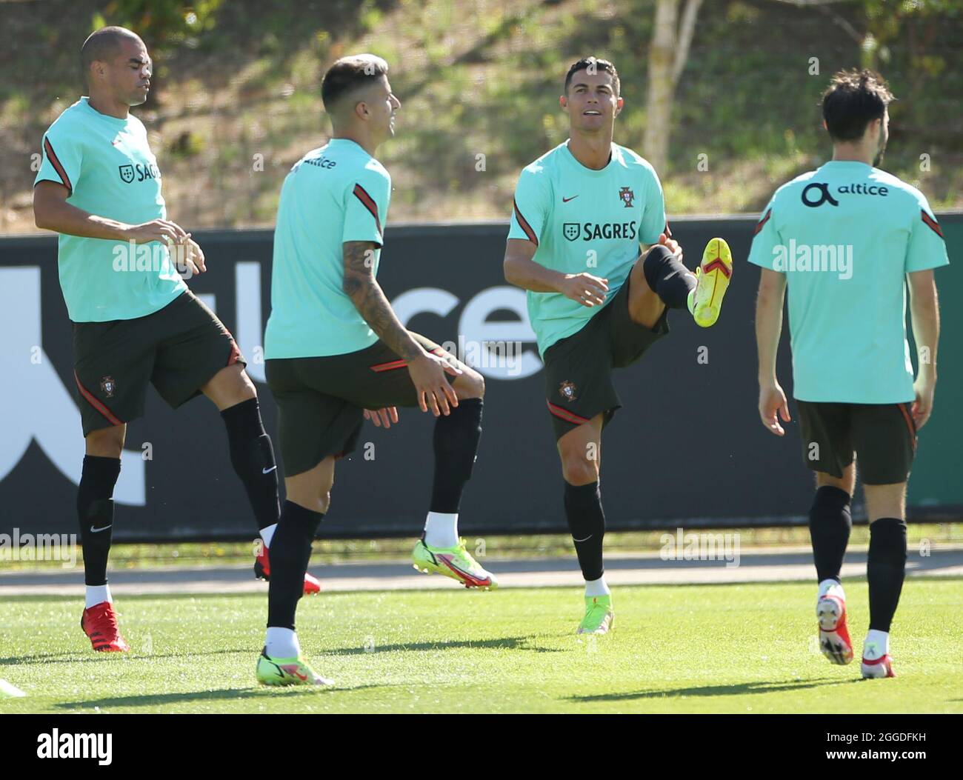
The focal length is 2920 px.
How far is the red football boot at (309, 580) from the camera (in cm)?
1219.5
